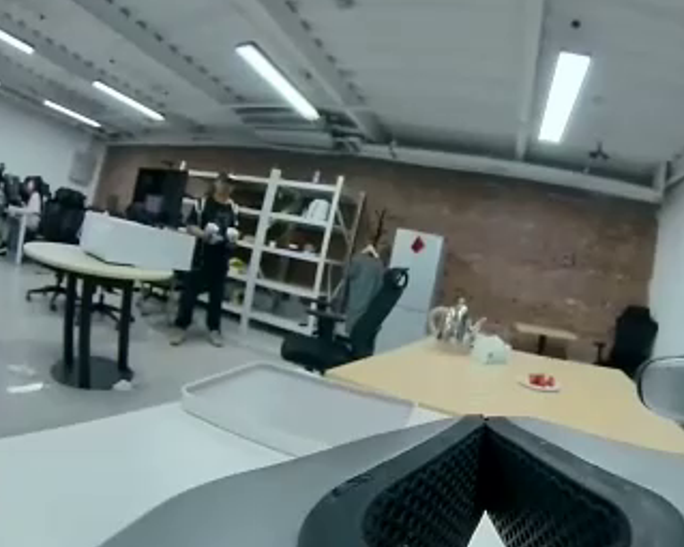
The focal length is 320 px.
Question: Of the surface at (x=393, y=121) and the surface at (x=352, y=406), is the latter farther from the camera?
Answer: no

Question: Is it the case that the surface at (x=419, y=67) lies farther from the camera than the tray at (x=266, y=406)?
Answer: yes

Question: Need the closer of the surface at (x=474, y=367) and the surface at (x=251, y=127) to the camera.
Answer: the surface at (x=474, y=367)

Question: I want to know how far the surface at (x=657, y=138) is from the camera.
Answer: 194 centimetres

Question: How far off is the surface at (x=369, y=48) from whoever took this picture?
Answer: 254 centimetres

